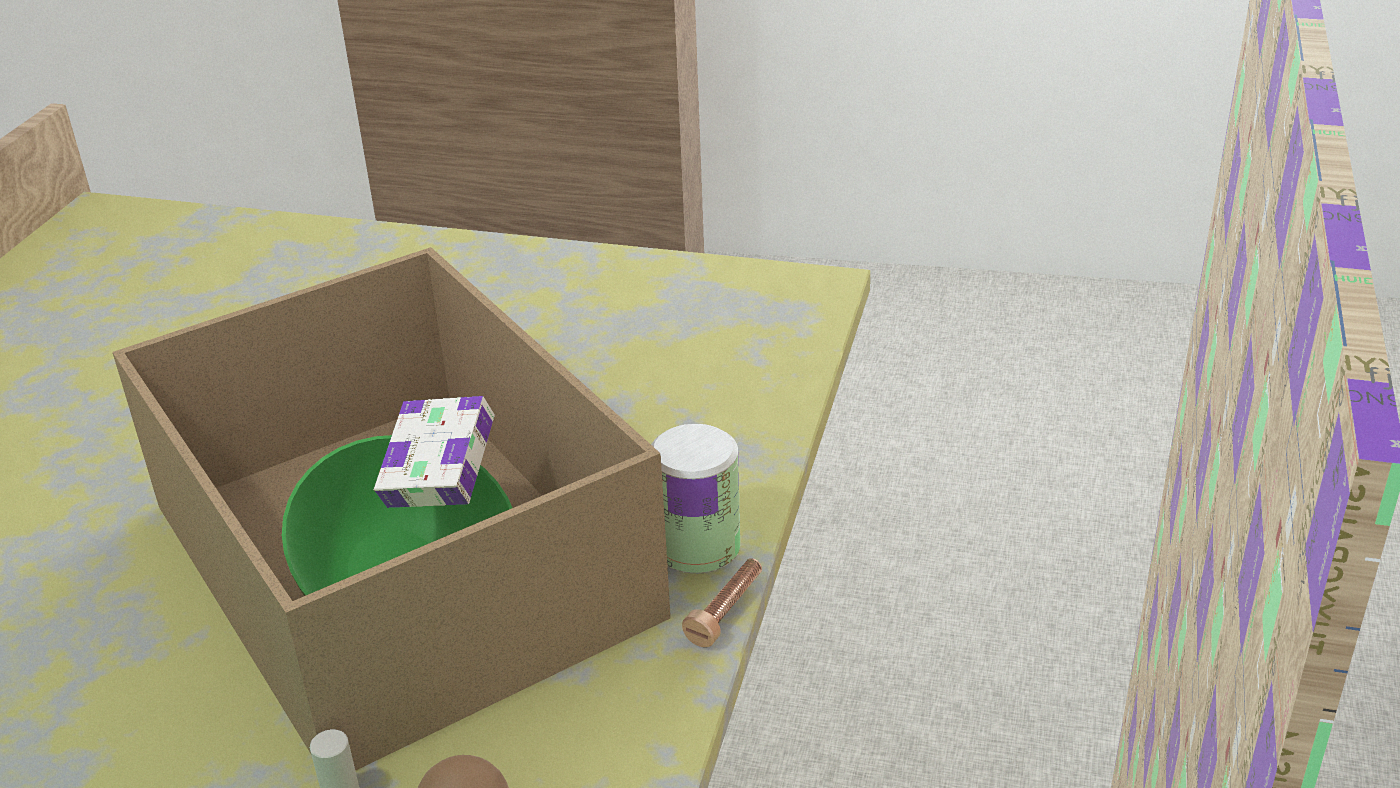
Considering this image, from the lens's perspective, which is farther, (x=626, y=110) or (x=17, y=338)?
(x=626, y=110)

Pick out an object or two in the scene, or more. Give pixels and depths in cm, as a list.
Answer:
- box [435, 452]: 123.8 cm

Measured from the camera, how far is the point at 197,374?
1357 mm

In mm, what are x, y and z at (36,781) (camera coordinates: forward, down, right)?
(1141, 288, -493)

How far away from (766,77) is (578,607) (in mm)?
2373

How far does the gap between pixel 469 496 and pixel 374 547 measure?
120 mm

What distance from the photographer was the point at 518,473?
1.426 meters

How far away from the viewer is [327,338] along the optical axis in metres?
1.416

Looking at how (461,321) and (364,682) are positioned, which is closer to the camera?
(364,682)

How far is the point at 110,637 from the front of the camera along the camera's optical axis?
1266 millimetres

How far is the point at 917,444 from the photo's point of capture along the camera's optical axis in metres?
3.012

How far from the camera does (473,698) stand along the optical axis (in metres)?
1.175

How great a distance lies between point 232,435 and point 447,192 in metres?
1.780

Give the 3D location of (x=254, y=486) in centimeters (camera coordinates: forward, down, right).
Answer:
(142.3, 8.6, -41.3)

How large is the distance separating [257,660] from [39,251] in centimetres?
82.9

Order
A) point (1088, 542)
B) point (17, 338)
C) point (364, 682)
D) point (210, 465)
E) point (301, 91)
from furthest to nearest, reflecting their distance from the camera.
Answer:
1. point (301, 91)
2. point (1088, 542)
3. point (17, 338)
4. point (210, 465)
5. point (364, 682)

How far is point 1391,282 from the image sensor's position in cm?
337.7

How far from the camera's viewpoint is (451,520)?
131.5 cm
